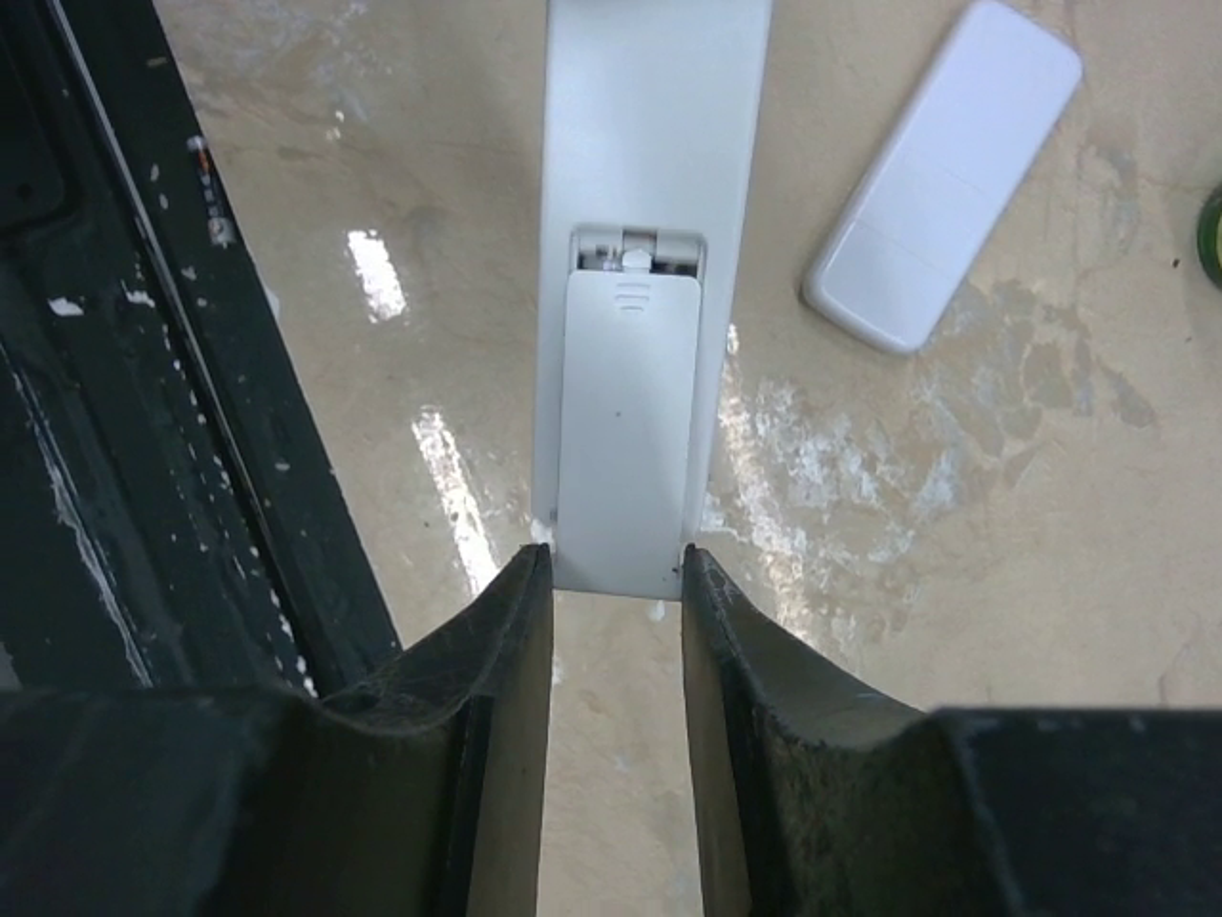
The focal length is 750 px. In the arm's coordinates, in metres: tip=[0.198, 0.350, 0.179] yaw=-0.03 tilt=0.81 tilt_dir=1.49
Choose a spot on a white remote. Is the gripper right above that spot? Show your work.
White remote: pixel (927, 205)
Going straight down, the gripper lands at: (619, 560)
Error right in the picture ≈ 0.125 m
Error up in the picture ≈ 0.111 m
Picture right, in the arm's axes = (cos(yaw), sin(yaw)) = (cos(-0.03), sin(-0.03)) = (1.000, -0.030)
Picture up, in the arm's axes = (-sin(yaw), cos(yaw)) = (0.030, 1.000)
Move = error right × picture right + error up × picture up = 0.125 × (1.000, -0.030) + 0.111 × (0.030, 1.000) = (0.128, 0.107) m
Goal = tip + move = (0.198, 0.350) + (0.128, 0.107) = (0.326, 0.457) m
Distance to move = √(0.128² + 0.107²) = 0.167 m
Lined up (within 0.02 m)? 0.167 ≥ 0.02, so no
